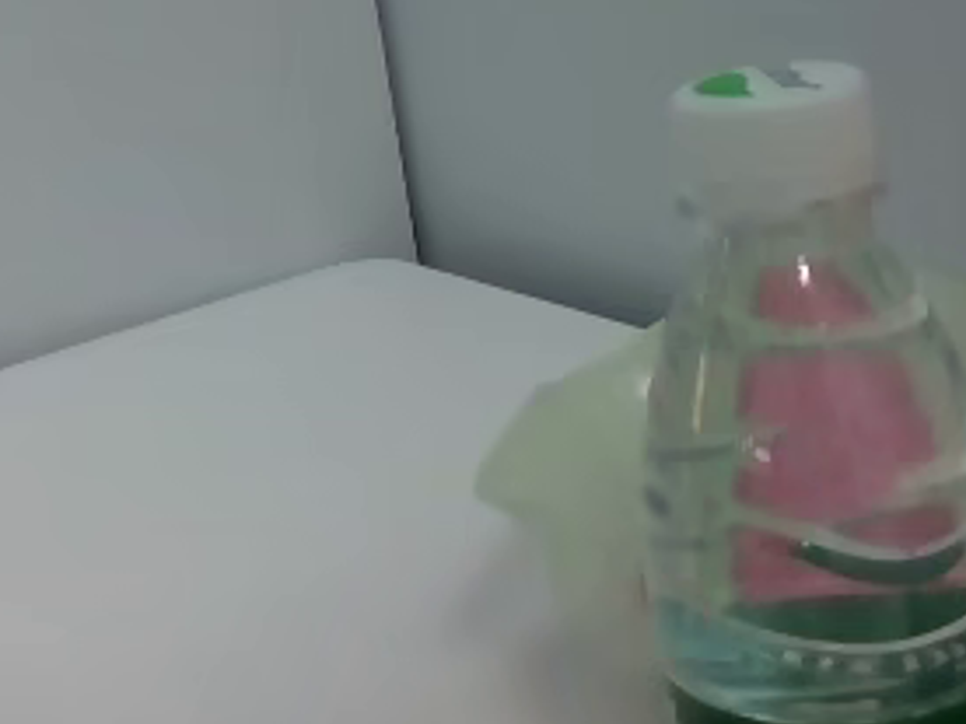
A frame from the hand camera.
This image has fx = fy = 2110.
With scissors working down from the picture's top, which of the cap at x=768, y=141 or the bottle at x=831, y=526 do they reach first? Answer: the cap
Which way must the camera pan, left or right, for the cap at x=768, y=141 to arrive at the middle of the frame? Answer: right
